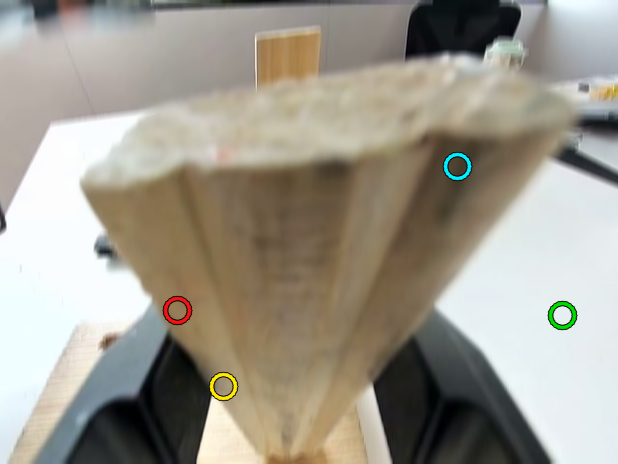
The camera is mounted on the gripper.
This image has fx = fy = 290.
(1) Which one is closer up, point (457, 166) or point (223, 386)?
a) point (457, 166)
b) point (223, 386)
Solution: a
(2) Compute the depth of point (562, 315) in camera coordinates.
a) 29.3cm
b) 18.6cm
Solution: a
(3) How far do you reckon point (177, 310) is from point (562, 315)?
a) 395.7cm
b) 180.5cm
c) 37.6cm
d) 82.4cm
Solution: c
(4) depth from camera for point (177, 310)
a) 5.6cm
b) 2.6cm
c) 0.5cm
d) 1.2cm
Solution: a
